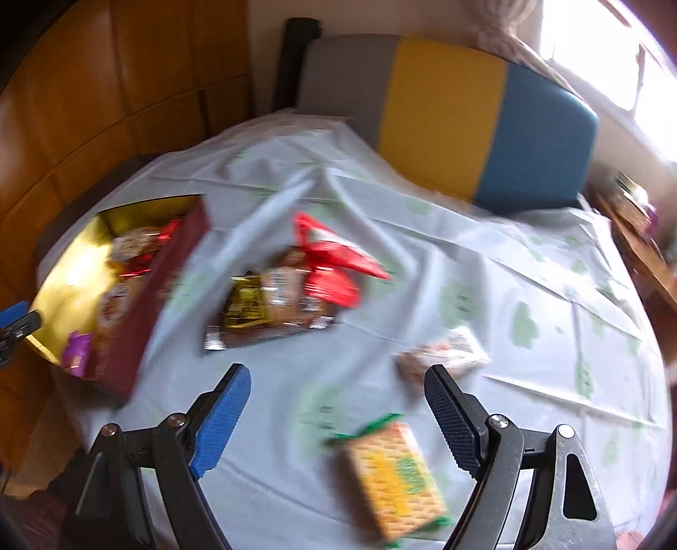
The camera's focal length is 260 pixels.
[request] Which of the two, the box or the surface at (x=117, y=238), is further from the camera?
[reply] That's the surface at (x=117, y=238).
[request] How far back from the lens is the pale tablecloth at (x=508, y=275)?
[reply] I'd estimate 29.7cm.
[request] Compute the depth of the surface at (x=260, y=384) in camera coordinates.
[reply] About 20.7cm.
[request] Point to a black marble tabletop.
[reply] I'd need a view that shows the black marble tabletop, and this one doesn't.
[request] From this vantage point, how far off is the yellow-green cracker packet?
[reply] Around 15.1cm.
